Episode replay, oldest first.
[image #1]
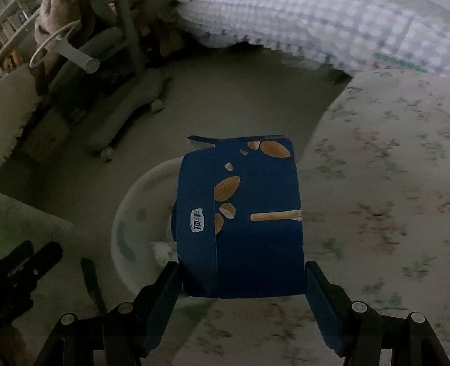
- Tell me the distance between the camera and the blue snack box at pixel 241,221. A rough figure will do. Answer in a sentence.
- The blue snack box at pixel 241,221 has a depth from the camera of 4 inches.
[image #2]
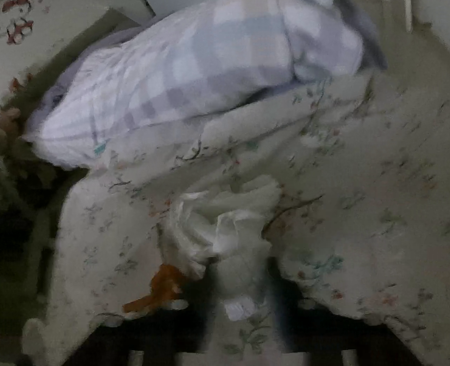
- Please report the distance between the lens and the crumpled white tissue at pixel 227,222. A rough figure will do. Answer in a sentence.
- The scene depth at the crumpled white tissue at pixel 227,222 is 5 inches.
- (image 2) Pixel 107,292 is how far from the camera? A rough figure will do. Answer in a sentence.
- The distance between the lens and pixel 107,292 is 7 inches.
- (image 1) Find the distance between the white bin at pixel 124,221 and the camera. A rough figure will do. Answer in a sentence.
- The white bin at pixel 124,221 lies at roughly 11 inches from the camera.
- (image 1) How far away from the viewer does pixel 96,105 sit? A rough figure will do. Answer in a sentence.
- The estimated depth of pixel 96,105 from the camera is 47 inches.
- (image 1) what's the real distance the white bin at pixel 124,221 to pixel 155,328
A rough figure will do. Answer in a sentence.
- The actual distance between the white bin at pixel 124,221 and pixel 155,328 is close to 9 inches.
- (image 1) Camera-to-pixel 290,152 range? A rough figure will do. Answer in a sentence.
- The distance between the camera and pixel 290,152 comes out to 5 inches.
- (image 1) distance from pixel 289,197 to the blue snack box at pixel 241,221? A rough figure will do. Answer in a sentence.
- A string stretched from pixel 289,197 to the blue snack box at pixel 241,221 would measure 1 inch.
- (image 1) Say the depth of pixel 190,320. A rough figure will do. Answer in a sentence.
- The estimated depth of pixel 190,320 from the camera is 7 inches.
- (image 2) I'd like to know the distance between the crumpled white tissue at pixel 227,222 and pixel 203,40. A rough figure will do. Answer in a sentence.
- Going straight from the crumpled white tissue at pixel 227,222 to pixel 203,40 covers 5 inches.
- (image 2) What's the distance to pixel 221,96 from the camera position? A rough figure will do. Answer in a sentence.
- The distance between the camera and pixel 221,96 comes out to 6 inches.
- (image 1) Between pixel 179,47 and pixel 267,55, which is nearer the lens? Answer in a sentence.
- Of pixel 267,55 and pixel 179,47, the lower depth value goes to pixel 267,55.
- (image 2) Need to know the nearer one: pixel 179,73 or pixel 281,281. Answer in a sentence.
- Looking at pixel 179,73 and pixel 281,281, what sits nearer the lens is pixel 281,281.
